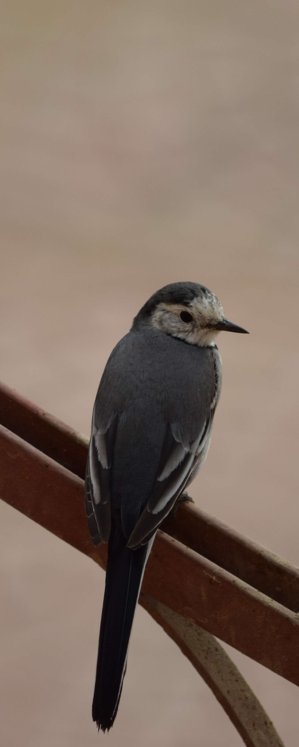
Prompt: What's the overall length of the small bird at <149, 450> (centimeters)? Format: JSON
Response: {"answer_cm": 17.2}

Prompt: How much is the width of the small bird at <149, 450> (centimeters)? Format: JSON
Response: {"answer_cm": 4.3}

